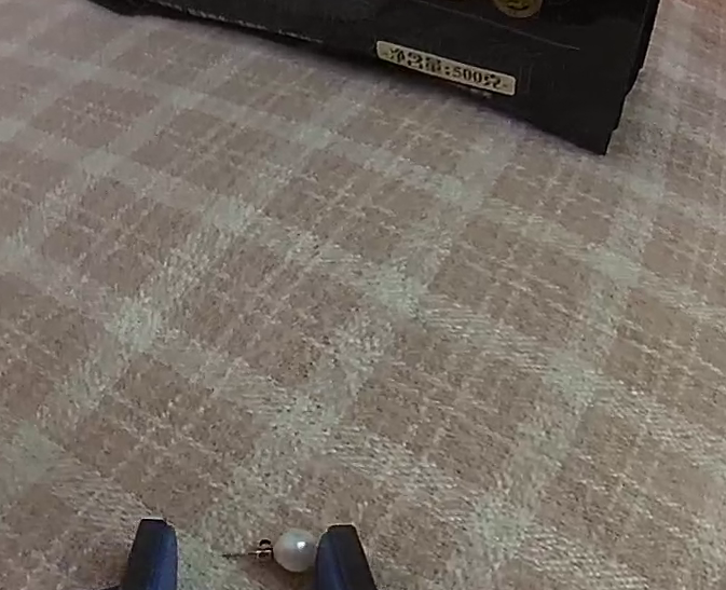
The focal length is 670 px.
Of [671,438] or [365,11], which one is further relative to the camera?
[365,11]

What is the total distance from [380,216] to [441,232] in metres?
0.017

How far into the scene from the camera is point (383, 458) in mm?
135

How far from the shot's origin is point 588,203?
0.187 meters

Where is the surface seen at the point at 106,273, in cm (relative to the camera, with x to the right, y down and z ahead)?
(-6.6, -0.6, 16.2)

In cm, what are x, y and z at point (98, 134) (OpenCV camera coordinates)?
(-8.3, -5.4, 19.8)

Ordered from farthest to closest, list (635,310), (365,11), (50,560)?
(365,11)
(635,310)
(50,560)

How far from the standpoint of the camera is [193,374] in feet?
0.477

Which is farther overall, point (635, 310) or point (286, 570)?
point (635, 310)

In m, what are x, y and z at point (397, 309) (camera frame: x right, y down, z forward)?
(0.008, 0.003, 0.159)

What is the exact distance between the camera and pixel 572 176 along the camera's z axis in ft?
0.634

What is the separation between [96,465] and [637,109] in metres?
0.208

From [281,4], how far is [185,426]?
6.13 inches

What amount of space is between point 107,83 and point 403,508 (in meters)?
0.178

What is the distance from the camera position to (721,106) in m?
0.227

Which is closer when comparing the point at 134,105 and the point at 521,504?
the point at 521,504

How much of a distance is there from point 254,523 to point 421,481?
3.5 cm

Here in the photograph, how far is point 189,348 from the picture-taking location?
0.150 metres

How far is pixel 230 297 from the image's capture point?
0.159 m

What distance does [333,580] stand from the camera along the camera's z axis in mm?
100

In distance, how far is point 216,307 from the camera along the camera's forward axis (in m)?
0.157

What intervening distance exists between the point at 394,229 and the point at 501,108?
0.067m

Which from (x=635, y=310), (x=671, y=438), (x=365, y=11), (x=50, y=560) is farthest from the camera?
(x=365, y=11)
